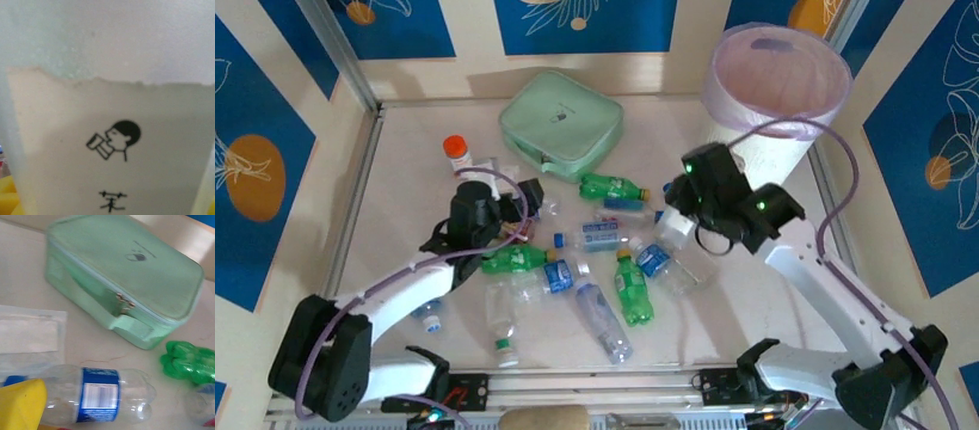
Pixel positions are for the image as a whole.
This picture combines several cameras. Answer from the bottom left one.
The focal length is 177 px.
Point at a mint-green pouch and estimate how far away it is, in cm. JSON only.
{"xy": [122, 286], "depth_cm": 24.0}
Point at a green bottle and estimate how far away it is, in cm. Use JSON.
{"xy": [198, 365], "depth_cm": 26.1}
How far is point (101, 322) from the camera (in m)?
0.267
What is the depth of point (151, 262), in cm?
31.5
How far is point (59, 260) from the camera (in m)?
0.254
